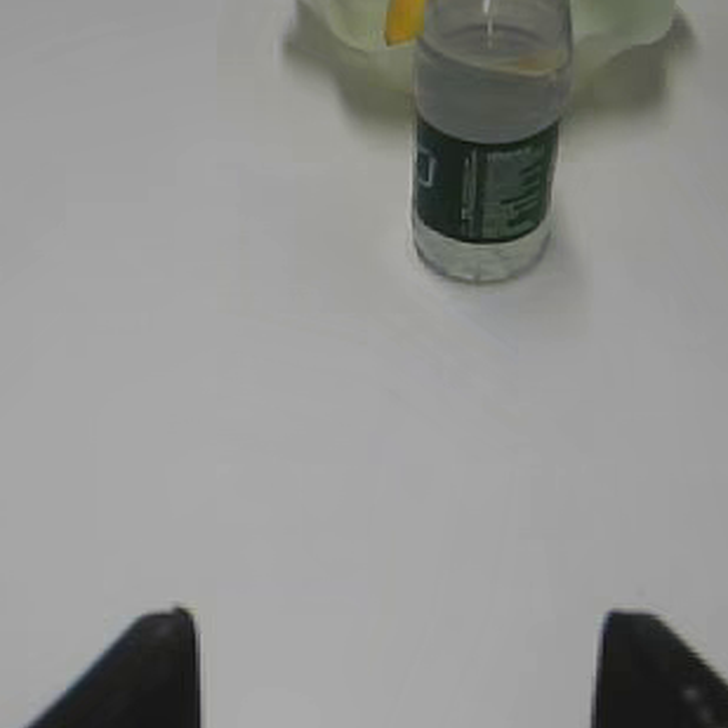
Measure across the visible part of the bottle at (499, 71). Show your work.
Actual span ≈ 5.8 cm
Edge pixels: (415, 70), (571, 72)
Apparent span = √((571 - 415)² + (72 - 70)²) = 156 px
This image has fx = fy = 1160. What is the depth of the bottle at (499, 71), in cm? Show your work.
Distance = focal length · actual span / apparent span = 1160 · 5.8 / 156 = 43.1 cm
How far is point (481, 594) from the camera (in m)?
0.394
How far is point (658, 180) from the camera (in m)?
0.535
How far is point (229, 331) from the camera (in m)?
0.475
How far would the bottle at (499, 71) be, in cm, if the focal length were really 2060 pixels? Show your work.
Distance = focal length · actual span / apparent span = 2060 · 5.8 / 156 = 76.6 cm
